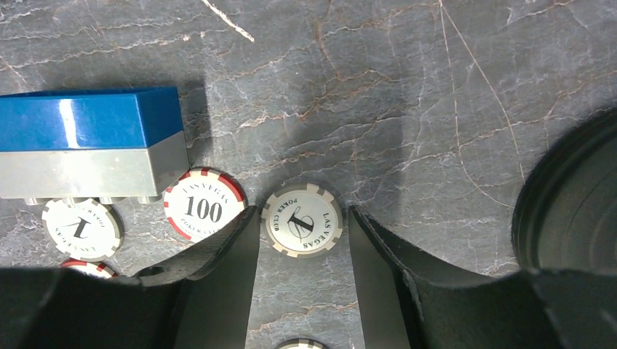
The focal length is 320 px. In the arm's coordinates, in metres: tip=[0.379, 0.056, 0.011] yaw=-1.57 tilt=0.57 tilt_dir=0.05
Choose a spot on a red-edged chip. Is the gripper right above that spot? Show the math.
Red-edged chip: pixel (204, 201)
Where the gripper would land: (304, 211)
Offset right in the picture ≈ -0.048 m
Offset up in the picture ≈ 0.004 m
Picture right, in the arm's axes = (cos(yaw), sin(yaw)) = (cos(-1.57), sin(-1.57)) = (0.001, -1.000)
Picture up, in the arm's axes = (-sin(yaw), cos(yaw)) = (1.000, 0.001)
Move = offset right × picture right + offset up × picture up = -0.048 × (0.001, -1.000) + 0.004 × (1.000, 0.001) = (0.004, 0.048) m
Goal = tip + move = (0.379, 0.056) + (0.004, 0.048) = (0.383, 0.104) m
Length of the move = √(0.004² + 0.048²) = 0.048 m
Lined up (within 0.02 m)? 0.048 ≥ 0.02, so no
